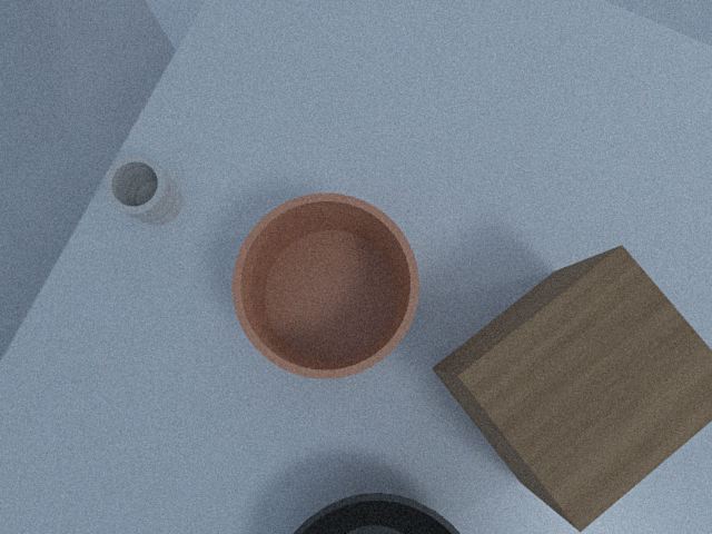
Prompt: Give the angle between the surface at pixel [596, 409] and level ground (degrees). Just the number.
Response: 0

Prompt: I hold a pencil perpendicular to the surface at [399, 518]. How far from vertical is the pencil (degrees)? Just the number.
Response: 46

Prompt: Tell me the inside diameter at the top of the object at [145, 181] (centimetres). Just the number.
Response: 2.4

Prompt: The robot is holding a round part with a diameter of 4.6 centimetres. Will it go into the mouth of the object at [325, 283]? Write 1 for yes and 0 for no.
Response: 1

